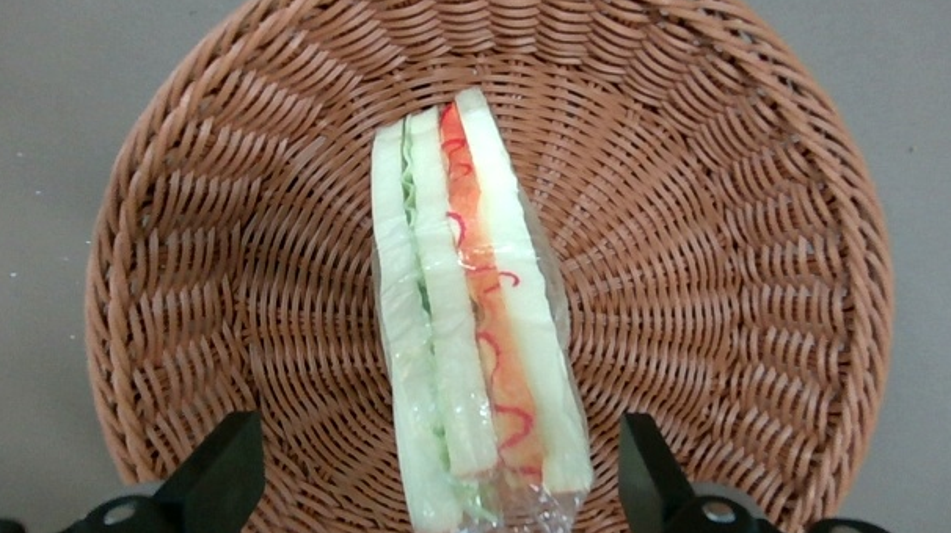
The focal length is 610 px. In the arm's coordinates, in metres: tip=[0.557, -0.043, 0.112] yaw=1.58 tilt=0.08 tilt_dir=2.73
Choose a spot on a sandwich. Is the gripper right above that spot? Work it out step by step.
Sandwich: at (474, 333)
Spot straight below the gripper: (445, 423)
Gap right in the image ≈ 0.008 m
Gap up in the image ≈ 0.023 m
Image right, in the arm's axes = (cos(yaw), sin(yaw)) = (cos(1.58), sin(1.58)) = (-0.009, 1.000)
Image up, in the arm's axes = (-sin(yaw), cos(yaw)) = (-1.000, -0.009)
Move = gap right · image right + gap up · image up = 0.008 · (-0.009, 1.000) + 0.023 · (-1.000, -0.009) = (-0.023, 0.008) m
Goal = tip + move = (0.557, -0.043) + (-0.023, 0.008) = (0.534, -0.035) m
Length of the move = √((-0.023)² + 0.008²) = 0.024 m
Lined up (within 0.02 m)? 0.024 ≥ 0.02, so no
